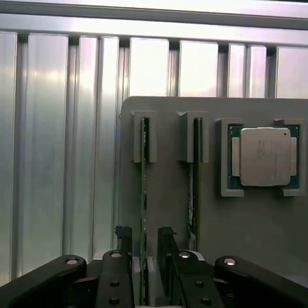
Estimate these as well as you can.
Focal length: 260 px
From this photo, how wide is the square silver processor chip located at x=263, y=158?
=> 3.8 cm
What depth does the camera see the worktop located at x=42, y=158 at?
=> 20.3 cm
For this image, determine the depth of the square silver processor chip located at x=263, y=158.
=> 18.7 cm
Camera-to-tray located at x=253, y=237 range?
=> 20.2 cm
